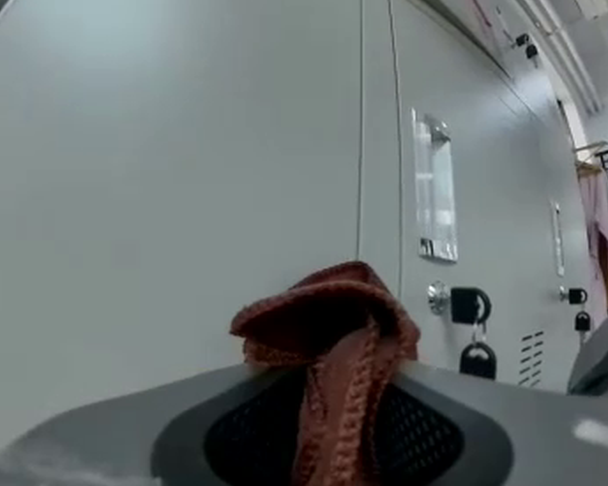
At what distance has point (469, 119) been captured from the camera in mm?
202

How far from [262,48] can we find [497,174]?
0.230 m

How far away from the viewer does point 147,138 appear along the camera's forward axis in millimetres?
93

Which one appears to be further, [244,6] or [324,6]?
[324,6]

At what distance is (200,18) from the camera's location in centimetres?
10.5

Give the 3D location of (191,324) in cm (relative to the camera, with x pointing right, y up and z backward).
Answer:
(-4.2, -3.1, -9.5)

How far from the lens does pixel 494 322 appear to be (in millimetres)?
182

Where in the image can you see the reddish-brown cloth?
(336,368)

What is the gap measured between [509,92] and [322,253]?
374 millimetres

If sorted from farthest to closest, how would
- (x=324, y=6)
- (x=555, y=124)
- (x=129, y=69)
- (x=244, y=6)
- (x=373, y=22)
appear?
(x=555, y=124), (x=373, y=22), (x=324, y=6), (x=244, y=6), (x=129, y=69)

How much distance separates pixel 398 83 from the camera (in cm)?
16.2

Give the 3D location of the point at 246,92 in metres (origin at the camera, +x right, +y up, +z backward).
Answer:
(-0.028, 0.070, -0.113)

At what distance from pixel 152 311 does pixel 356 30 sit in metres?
0.205

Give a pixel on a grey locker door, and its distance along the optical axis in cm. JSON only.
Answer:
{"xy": [133, 202], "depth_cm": 9.0}

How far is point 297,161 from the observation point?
0.121 meters

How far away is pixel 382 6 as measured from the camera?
17.1cm

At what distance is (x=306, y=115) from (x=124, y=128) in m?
0.084

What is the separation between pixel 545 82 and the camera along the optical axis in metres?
0.429

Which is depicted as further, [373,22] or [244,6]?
[373,22]
